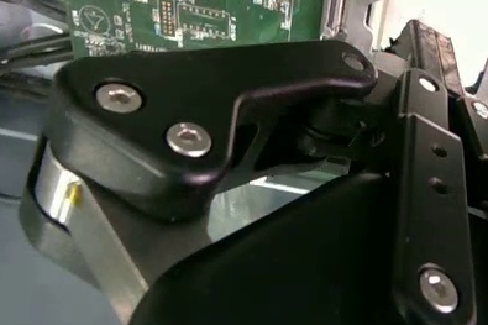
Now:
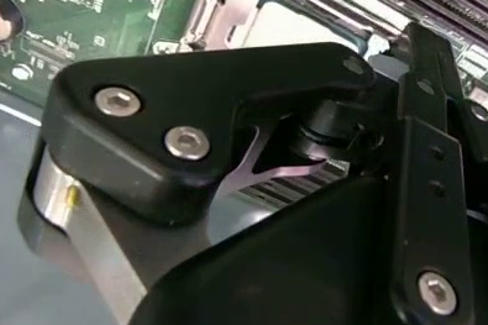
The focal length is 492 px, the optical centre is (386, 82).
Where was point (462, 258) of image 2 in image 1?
on the gripper
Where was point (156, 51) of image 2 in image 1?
hidden
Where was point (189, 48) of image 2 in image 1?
hidden
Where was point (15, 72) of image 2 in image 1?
hidden
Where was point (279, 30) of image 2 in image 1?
out of view
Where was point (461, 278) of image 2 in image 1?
on the gripper
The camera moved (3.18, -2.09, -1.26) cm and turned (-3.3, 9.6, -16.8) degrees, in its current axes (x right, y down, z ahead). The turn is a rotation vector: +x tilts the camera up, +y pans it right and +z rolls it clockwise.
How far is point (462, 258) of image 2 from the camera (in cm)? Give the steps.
Match in image 1: it moves with the camera, so can't triangulate
Estimated depth ≈ 7.2 cm
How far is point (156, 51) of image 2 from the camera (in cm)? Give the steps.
Match in image 1: hidden, so can't triangulate
Estimated depth ≈ 19.9 cm
